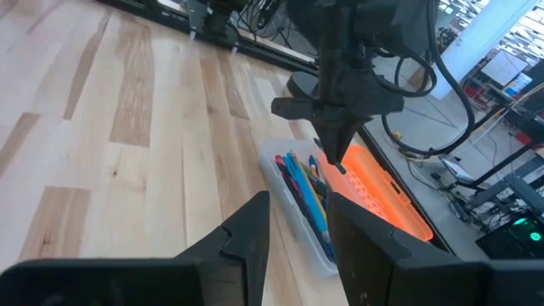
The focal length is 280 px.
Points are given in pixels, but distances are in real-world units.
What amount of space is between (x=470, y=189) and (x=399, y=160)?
781 millimetres

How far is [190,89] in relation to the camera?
0.497m

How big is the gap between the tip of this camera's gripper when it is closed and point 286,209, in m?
0.270

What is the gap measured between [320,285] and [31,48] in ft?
1.662

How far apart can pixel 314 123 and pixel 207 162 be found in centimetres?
15.6

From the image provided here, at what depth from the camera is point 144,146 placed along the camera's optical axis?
358 mm

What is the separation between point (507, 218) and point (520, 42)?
9.829 feet

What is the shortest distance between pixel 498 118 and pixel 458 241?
4.414ft

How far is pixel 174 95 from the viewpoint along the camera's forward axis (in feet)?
1.519

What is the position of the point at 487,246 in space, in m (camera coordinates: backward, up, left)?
(-2.338, -0.777, -1.829)

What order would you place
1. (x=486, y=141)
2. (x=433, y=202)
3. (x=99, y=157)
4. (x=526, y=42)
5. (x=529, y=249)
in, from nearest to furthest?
(x=99, y=157) → (x=529, y=249) → (x=433, y=202) → (x=486, y=141) → (x=526, y=42)

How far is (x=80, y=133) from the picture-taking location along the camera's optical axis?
1.070ft

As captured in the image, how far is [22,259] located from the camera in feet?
0.719

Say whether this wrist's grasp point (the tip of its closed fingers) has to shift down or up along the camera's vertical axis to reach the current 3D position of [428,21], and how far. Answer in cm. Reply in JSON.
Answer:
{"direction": "up", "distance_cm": 15.3}

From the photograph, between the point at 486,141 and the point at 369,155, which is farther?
the point at 486,141

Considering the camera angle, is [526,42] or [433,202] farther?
[526,42]

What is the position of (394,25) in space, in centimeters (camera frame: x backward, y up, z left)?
(-26.6, 12.6, -11.8)

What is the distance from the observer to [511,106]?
2.445m

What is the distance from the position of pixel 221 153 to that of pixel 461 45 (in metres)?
5.164

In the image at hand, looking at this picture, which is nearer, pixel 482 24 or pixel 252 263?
pixel 252 263

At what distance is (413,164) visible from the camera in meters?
2.965

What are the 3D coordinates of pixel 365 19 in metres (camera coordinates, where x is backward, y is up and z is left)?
(-0.288, 0.142, -0.098)

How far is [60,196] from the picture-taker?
0.266m

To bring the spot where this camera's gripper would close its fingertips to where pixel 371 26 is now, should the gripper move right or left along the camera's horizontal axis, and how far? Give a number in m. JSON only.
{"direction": "right", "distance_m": 0.092}

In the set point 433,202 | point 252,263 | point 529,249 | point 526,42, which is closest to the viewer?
point 252,263

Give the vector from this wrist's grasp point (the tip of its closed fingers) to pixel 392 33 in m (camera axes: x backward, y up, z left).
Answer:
(-0.164, 0.140, -0.108)

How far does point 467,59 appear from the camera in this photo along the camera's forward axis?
14.111ft
